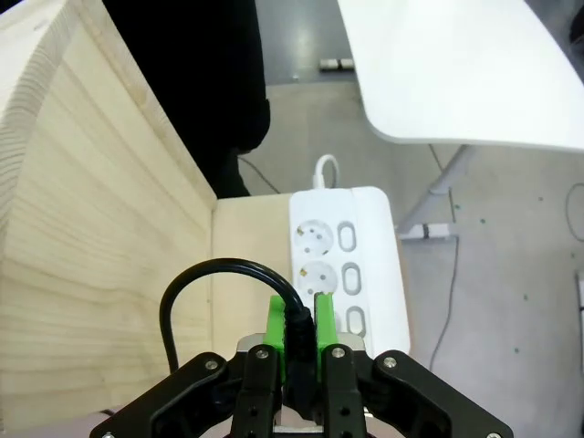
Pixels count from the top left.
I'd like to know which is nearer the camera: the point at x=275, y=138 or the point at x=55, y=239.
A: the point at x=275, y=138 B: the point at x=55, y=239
B
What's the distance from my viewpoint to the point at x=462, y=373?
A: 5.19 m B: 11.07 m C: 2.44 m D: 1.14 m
D
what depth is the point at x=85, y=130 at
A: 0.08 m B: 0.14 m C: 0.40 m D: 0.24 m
B
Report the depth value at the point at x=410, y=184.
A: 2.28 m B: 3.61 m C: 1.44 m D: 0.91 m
C
